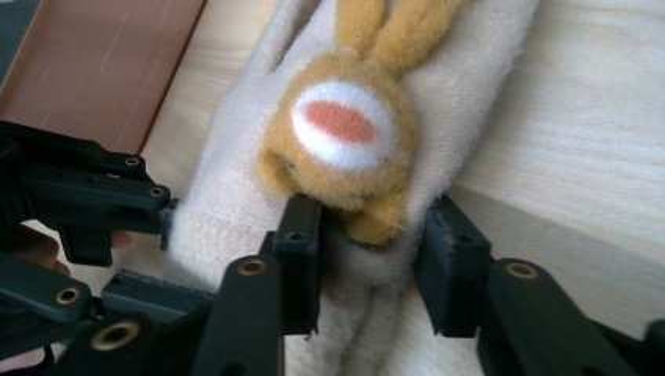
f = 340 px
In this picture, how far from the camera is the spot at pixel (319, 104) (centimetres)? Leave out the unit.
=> 7.6
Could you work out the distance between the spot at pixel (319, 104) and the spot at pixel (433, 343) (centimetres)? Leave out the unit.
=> 7.7
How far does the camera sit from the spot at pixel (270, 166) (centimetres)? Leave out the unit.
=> 8.9
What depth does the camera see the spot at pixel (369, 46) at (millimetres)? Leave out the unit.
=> 81
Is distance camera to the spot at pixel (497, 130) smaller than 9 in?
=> yes
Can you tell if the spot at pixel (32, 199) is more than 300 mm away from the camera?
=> no
